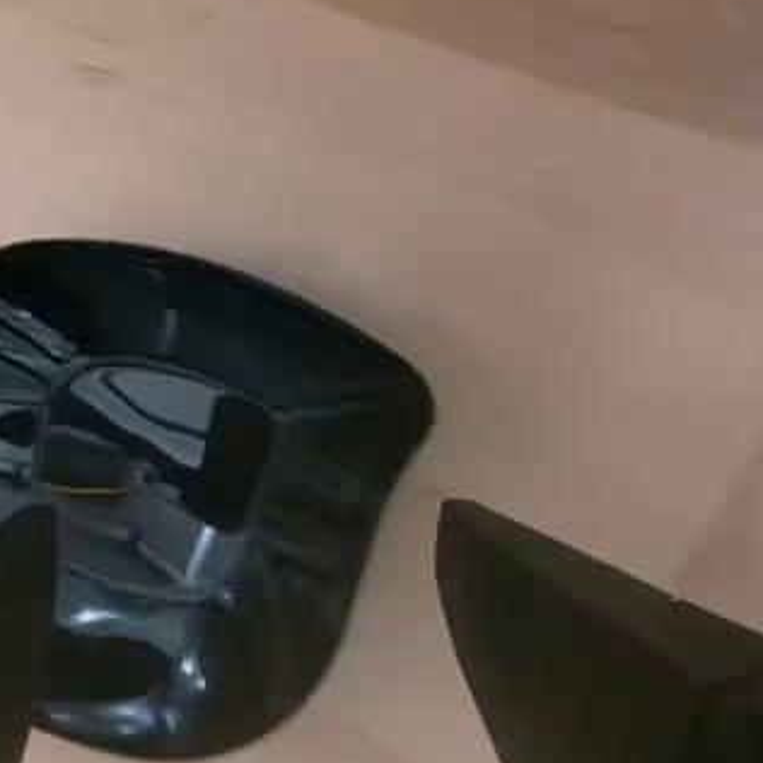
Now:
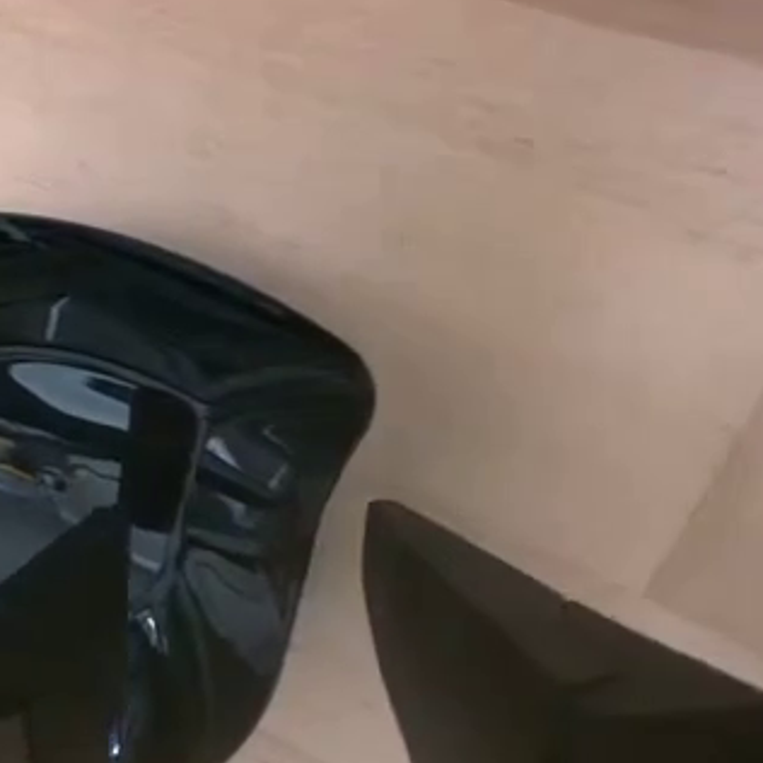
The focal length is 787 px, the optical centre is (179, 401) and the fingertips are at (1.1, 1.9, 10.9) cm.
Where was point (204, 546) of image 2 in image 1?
[273, 537]
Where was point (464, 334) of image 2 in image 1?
[512, 362]
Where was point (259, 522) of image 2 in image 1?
[324, 518]
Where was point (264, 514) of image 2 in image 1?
[328, 511]
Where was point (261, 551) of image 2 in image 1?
[325, 545]
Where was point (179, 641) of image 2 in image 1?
[244, 620]
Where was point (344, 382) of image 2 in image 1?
[407, 400]
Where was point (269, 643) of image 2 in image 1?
[327, 628]
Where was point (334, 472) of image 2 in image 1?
[393, 476]
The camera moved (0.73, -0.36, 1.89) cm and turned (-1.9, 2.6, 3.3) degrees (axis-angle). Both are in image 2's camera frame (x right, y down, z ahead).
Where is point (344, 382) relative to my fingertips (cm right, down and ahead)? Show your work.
In image 1: (407, 400)
Lens distortion: small
Without the rotation = (407, 400) rotated by (1.9, -2.6, -3.3) degrees = (368, 362)
Disparity in x = 368 - 344 = 24 px
Pixels from centre = 368 - 179 = 189 px
Depth = (focal length × move right - pixels from centre × move ahead) / disparity = (787 × 0.73 - 189 × 1.89) / 24 = (574.51 - 357.21) / 24 = 217.3 / 24 = 9.1 cm
Right of the camera = (x - centre x) × depth / focal length = (344 - 179) × 9.1 / 787 = 1.9 cm
Down from the camera = (y - centre y) × depth / focal length = (382 - 401) × 9.1 / 787 = -0.2 cm
Offset = (right, down, depth) - fingertips = (1.9, -0.2, 9.1) - (1.1, 1.9, 10.9) = (0.8, -2.1, -1.8) cm
Between the fingers? no
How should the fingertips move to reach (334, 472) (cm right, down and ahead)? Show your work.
In image 1: (393, 476)
Lens distortion: small
Without the rotation = (393, 476) rotated by (1.9, -2.6, -3.3) degrees = (358, 438)
Disparity in y = 438 - 472 = -34 px
Pixels from centre = 438 - 401 = 37 px
Depth = (focal length × move down - pixels from centre × move ahead) / disparity = (787 × (-0.36) - 37 × 1.89) / (-34) = (-283.32 - 69.93) / (-34) = -353.25 / (-34) = 10.4 cm
Right of the camera = (x - centre x) × depth / focal length = (334 - 179) × 10.4 / 787 = 2.0 cm
Down from the camera = (y - centre y) × depth / focal length = (472 - 401) × 10.4 / 787 = 0.9 cm
Offset = (right, down, depth) - fingertips = (2.0, 0.9, 10.4) - (1.1, 1.9, 10.9) = (0.9, -1.0, -0.5) cm
Between the fingers? maybe
